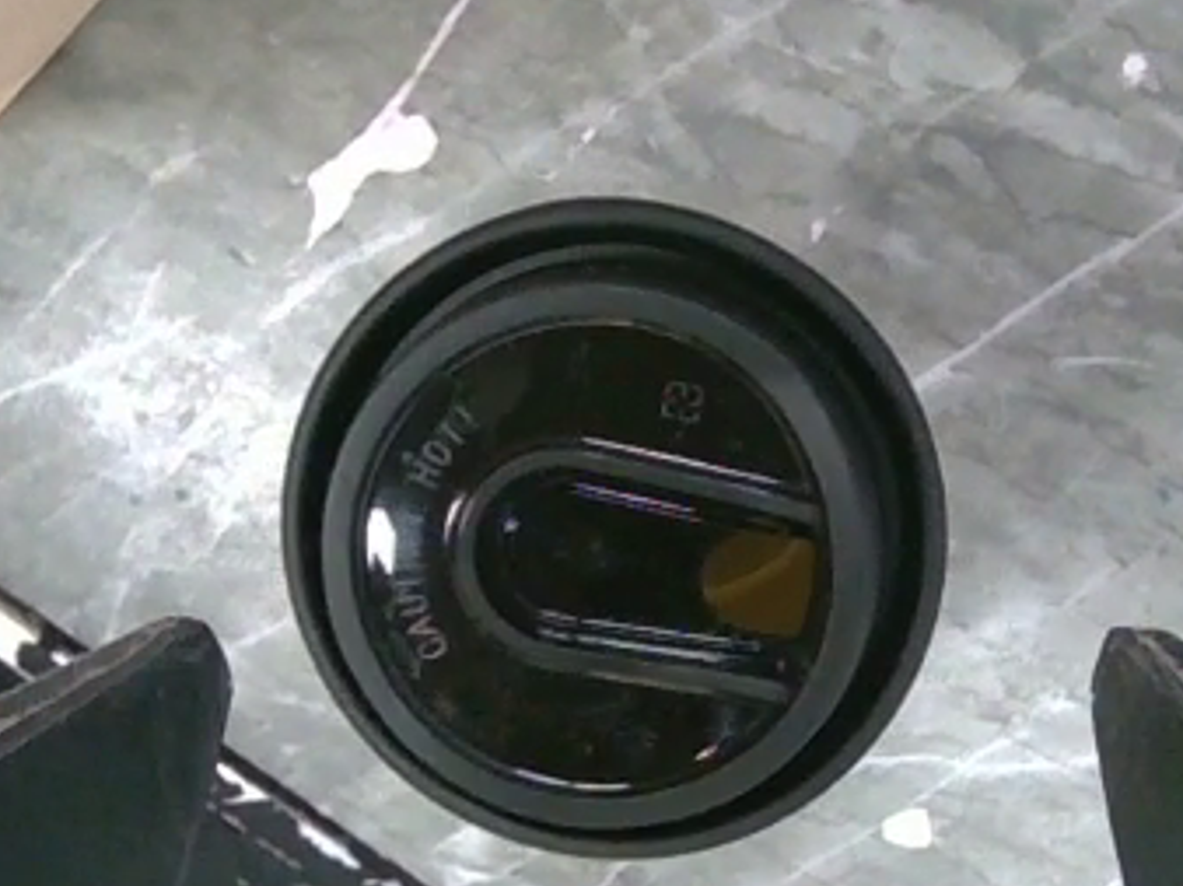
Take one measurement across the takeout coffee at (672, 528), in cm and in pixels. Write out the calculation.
Actual size ≈ 8.7 cm
Edges: (285, 528), (943, 528)
Size in pixels = 943 - 285 = 658 px
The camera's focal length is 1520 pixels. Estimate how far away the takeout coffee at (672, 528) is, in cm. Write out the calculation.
Depth = focal length · actual size / size in pixels = 1520 · 8.7 / 658 = 20.1 cm
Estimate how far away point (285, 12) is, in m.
0.305
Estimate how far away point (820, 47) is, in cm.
29.8
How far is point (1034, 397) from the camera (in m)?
0.305
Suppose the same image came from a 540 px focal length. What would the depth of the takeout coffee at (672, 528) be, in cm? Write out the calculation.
Depth = focal length · actual size / size in pixels = 540 · 8.7 / 658 = 7.1 cm
